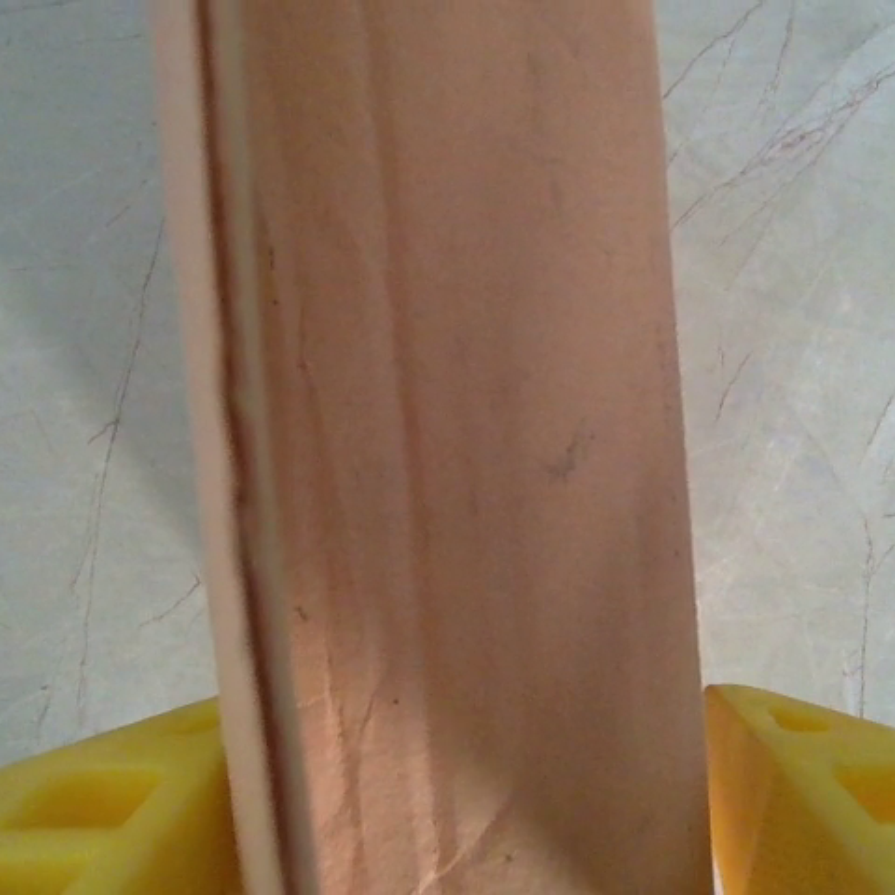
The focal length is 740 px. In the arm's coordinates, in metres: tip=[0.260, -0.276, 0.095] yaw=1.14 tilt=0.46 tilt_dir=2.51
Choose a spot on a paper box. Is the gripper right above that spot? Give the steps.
Paper box: at (461, 371)
Going straight down, the gripper lands at: (495, 727)
Gap right in the picture ≈ -0.005 m
Gap up in the picture ≈ 0.043 m
Picture right, in the arm's axes = (cos(yaw), sin(yaw)) = (cos(1.14), sin(1.14)) = (0.418, 0.909)
Picture up, in the arm's axes = (-sin(yaw), cos(yaw)) = (-0.909, 0.418)
Move = gap right × picture right + gap up × picture up = -0.005 × (0.418, 0.909) + 0.043 × (-0.909, 0.418) = (-0.041, 0.013) m
New position = tip + move = (0.260, -0.276) + (-0.041, 0.013) = (0.219, -0.263) m
Length of the move = √((-0.041)² + 0.013²) = 0.043 m
Lined up (within 0.02 m)? 0.043 ≥ 0.02, so no
